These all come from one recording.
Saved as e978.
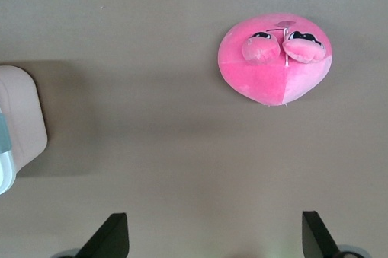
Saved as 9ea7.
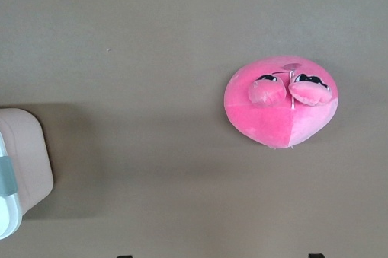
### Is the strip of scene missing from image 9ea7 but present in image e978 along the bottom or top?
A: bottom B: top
A

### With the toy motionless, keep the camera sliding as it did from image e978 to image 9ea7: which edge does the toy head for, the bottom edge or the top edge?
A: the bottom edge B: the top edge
A

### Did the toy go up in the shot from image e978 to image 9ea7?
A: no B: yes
A

